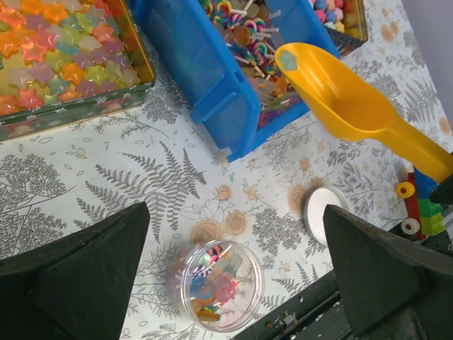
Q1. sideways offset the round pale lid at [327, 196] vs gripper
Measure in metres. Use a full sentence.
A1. Laterally, the round pale lid at [327, 196] lies away from the gripper tips by 0.133 m to the right.

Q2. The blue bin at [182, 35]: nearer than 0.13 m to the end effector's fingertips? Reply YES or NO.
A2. NO.

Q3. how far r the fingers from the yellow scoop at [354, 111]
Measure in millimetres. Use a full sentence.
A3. The separation between the fingertips and the yellow scoop at [354, 111] measures 190 mm.

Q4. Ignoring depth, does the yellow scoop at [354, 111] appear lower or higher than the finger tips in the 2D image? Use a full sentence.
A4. The yellow scoop at [354, 111] is higher in the 2D image.

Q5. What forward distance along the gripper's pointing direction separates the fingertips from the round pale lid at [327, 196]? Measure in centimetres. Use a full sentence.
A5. Only counting the approach direction, the round pale lid at [327, 196] is forward of the fingertip plane by 18.0 cm.

